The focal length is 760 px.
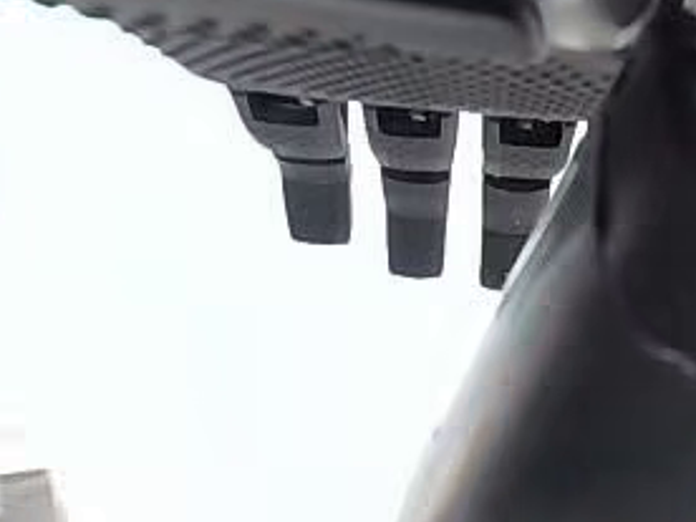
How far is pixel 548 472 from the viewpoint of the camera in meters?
0.061

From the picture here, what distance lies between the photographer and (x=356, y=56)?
0.250ft

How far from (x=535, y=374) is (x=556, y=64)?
2.8cm

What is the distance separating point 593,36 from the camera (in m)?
0.059

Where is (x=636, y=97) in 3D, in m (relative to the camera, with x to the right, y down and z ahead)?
(0.022, -0.013, 0.056)

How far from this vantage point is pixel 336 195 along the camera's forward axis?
0.148 m

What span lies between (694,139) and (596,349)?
0.057 feet

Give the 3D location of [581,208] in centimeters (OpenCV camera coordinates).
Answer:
(1.8, -0.4, 5.8)

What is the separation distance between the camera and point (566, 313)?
5.8 centimetres

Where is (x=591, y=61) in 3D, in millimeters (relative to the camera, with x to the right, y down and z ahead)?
(21, -18, 65)

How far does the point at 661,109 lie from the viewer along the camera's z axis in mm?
53

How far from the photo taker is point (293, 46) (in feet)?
0.243

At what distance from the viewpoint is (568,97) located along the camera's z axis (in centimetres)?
7.5

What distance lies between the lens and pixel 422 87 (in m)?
0.082
